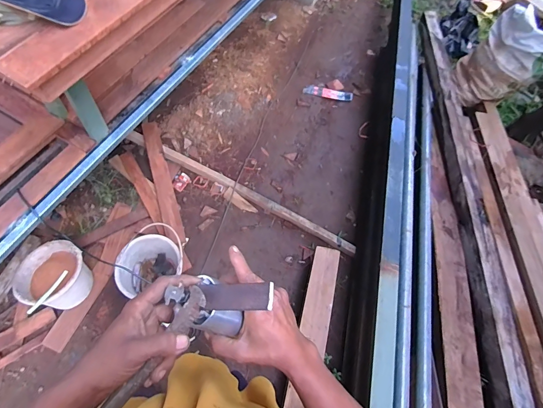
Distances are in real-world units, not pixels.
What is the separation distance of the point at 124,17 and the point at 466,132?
1739mm

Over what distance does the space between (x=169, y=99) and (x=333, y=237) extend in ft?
4.021

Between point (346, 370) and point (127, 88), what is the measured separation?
1333 millimetres

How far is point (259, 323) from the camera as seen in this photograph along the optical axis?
1.324 ft

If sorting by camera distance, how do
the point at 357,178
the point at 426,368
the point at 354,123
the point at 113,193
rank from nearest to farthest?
1. the point at 426,368
2. the point at 113,193
3. the point at 357,178
4. the point at 354,123

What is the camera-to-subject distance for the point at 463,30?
2279 millimetres

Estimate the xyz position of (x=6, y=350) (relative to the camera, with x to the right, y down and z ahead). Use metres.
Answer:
(-0.999, 0.550, 1.174)

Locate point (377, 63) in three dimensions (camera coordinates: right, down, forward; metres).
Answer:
(0.664, -0.892, 2.086)

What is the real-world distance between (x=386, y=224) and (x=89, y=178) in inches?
55.84

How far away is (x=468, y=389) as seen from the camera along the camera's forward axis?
4.239 ft

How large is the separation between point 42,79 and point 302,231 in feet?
4.130

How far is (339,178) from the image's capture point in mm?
1779

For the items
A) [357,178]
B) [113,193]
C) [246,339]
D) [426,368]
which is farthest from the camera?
[357,178]

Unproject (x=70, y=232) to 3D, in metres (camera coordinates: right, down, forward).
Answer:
(-0.929, 0.131, 1.447)

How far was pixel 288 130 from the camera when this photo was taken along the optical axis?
192.2 centimetres

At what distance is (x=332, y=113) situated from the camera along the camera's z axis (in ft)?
6.578

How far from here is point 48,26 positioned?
2.033 feet

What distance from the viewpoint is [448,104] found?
1.838 m

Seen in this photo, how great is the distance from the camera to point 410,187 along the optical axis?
1585mm

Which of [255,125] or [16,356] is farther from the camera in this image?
[255,125]

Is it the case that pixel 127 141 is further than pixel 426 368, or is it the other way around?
pixel 127 141

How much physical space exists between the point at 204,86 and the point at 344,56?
1.000 meters
